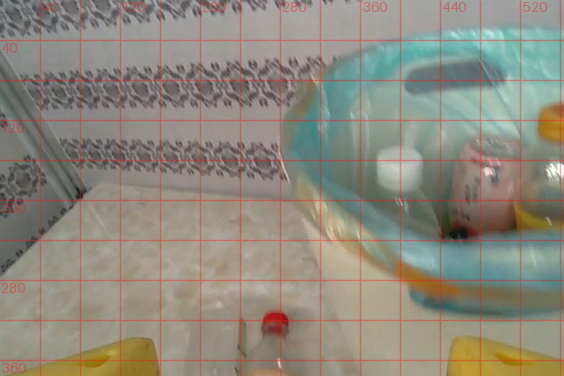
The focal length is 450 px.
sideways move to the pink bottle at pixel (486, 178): Right: 16.2 cm
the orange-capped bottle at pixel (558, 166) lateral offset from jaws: Right: 20.7 cm
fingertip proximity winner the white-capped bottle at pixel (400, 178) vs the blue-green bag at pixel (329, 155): The white-capped bottle
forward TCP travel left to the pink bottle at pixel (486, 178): 28.7 cm
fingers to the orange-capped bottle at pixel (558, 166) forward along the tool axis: 26.0 cm
